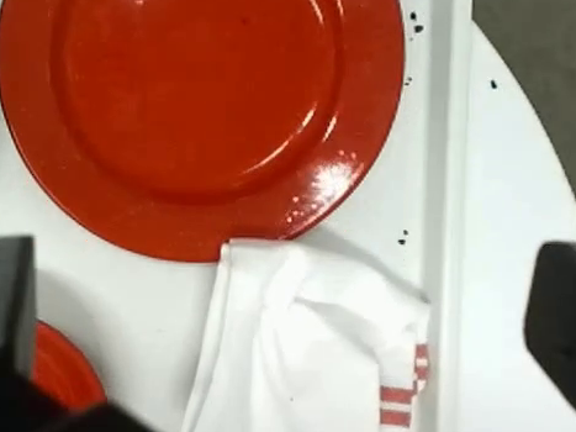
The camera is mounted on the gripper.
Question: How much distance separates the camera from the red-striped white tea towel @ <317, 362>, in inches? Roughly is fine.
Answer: 23 inches from the camera.

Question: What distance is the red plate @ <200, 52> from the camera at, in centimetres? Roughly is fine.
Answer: 57 centimetres from the camera.

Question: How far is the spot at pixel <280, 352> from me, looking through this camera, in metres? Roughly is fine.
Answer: Approximately 0.58 metres.

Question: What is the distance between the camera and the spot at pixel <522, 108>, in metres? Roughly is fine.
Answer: Its depth is about 0.65 metres.

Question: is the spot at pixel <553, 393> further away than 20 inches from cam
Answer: yep

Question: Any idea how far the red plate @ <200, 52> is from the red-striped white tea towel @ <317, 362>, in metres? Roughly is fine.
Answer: Straight line: 0.21 metres.

